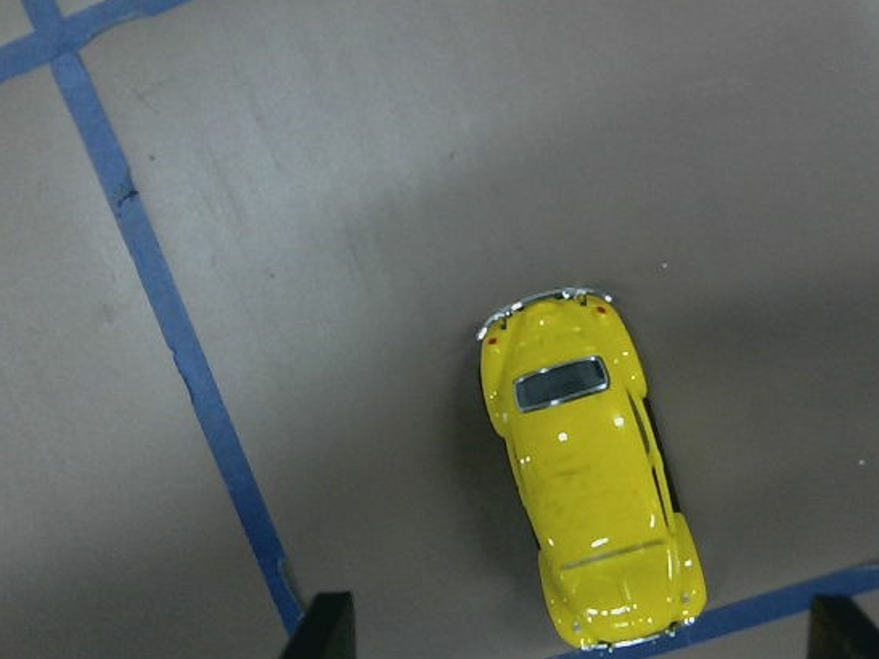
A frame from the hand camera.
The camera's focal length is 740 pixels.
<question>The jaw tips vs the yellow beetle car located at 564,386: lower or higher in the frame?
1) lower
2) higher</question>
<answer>1)</answer>
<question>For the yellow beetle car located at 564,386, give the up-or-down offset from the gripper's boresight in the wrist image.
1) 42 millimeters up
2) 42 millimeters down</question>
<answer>1)</answer>
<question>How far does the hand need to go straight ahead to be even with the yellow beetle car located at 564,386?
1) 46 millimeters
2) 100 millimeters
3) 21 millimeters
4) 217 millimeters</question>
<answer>1)</answer>
